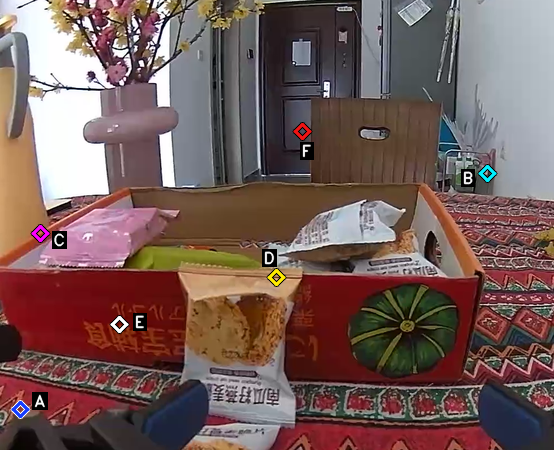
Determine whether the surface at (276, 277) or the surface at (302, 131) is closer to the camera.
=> surface at (276, 277)
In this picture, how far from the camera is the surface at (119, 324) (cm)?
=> 23.6
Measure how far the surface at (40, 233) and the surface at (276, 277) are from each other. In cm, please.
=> 23.0
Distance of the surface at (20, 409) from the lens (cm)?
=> 20.7
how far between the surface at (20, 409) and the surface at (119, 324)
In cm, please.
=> 9.1
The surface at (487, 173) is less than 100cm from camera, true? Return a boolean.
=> False
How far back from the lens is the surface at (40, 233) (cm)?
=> 31.2
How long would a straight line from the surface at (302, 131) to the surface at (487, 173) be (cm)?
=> 311.7
